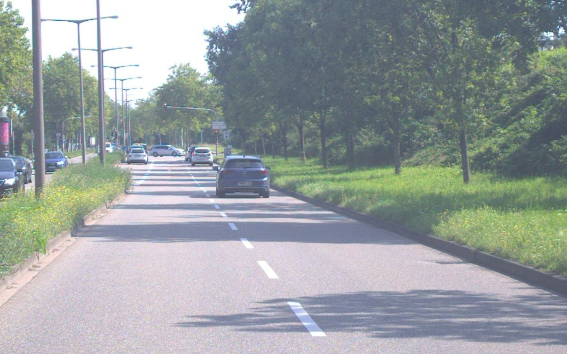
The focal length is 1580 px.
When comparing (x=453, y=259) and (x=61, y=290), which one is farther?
(x=453, y=259)

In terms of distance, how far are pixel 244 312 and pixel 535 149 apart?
1347 inches

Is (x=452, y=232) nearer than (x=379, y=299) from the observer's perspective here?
No

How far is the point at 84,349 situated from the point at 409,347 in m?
2.56

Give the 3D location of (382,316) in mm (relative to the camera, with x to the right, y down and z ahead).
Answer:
(945, 1319, 15092)

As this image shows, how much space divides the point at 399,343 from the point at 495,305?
135 inches

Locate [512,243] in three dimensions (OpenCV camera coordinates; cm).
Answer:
(300, 87, 2079)

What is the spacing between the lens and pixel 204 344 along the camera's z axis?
1290 cm

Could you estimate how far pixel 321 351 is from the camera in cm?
1229

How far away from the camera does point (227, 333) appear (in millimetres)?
13517

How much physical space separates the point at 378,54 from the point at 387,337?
3193 cm

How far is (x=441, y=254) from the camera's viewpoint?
2430 cm

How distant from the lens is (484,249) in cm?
2252

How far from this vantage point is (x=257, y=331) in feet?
45.0

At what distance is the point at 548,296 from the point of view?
17.3 metres

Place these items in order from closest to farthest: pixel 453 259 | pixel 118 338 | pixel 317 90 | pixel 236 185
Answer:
1. pixel 118 338
2. pixel 453 259
3. pixel 236 185
4. pixel 317 90

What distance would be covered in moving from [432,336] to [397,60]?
3632cm

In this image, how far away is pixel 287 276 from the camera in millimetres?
19557

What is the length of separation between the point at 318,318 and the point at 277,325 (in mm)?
742

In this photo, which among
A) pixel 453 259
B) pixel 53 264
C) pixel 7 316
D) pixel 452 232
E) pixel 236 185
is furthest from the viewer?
pixel 236 185

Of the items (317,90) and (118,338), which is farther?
(317,90)

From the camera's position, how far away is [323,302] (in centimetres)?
1634

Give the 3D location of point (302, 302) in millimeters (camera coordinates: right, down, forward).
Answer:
(198, 1294, 16379)
